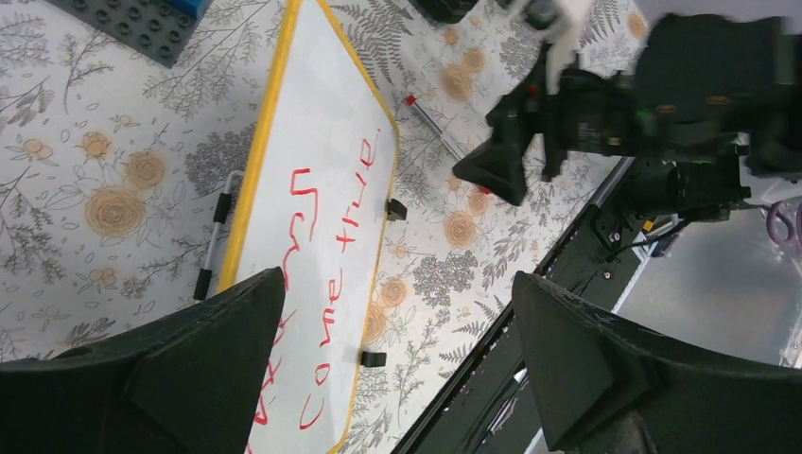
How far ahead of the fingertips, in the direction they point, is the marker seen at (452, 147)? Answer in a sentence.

The forward distance from the fingertips along the gripper's pointing direction to the marker seen at (452, 147) is 29 centimeters.

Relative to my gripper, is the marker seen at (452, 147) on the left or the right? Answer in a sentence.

To center on the marker seen at (452, 147), the arm must translate right.

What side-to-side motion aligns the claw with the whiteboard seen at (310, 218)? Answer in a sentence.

The off-center distance of the whiteboard seen at (310, 218) from the gripper centerline is 6 centimeters left.

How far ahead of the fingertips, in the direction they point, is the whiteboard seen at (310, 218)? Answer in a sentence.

The gripper's remaining advance to be level with the whiteboard seen at (310, 218) is 9 centimeters.

